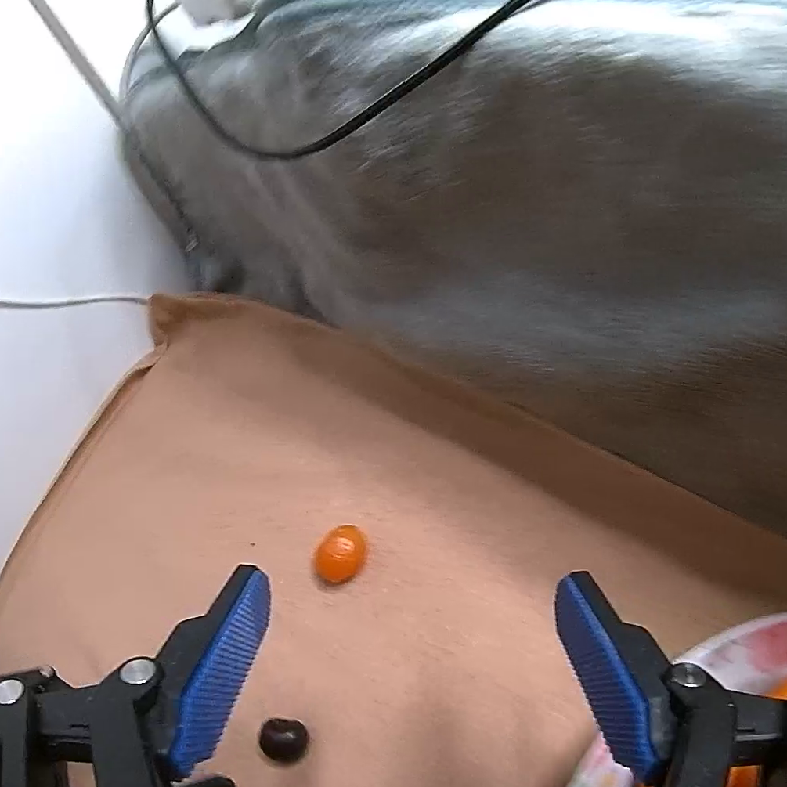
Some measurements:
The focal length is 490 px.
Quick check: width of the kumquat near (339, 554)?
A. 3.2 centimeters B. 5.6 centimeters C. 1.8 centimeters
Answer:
A
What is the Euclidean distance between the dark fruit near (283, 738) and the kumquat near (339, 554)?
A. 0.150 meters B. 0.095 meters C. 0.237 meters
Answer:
B
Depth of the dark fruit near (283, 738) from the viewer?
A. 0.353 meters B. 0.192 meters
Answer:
B
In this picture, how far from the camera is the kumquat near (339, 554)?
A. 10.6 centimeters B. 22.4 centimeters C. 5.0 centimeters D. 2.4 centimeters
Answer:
B
